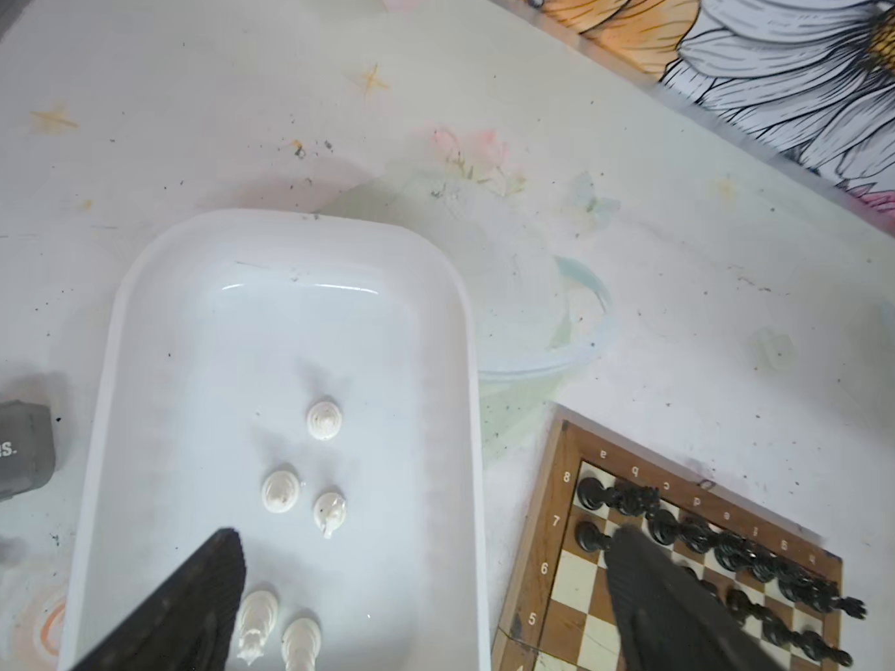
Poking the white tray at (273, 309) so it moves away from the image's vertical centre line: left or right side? right
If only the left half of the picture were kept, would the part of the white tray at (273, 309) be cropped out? no
